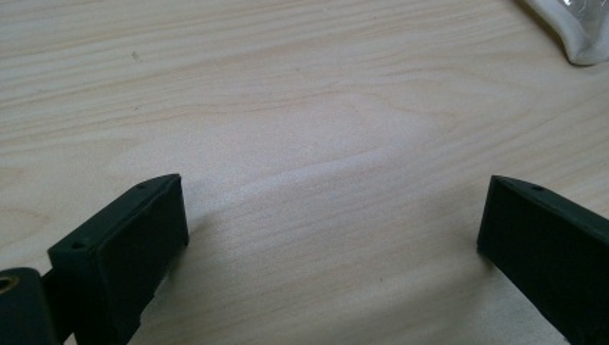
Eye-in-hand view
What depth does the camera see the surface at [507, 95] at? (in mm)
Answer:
127mm.
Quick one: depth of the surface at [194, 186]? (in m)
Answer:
Depth: 0.109m.
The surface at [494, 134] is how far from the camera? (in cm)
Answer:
About 11.9cm.
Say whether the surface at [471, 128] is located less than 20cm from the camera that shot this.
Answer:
Yes
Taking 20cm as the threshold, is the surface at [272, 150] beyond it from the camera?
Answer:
No
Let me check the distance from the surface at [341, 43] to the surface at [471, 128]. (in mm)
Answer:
Somewhere around 66mm.
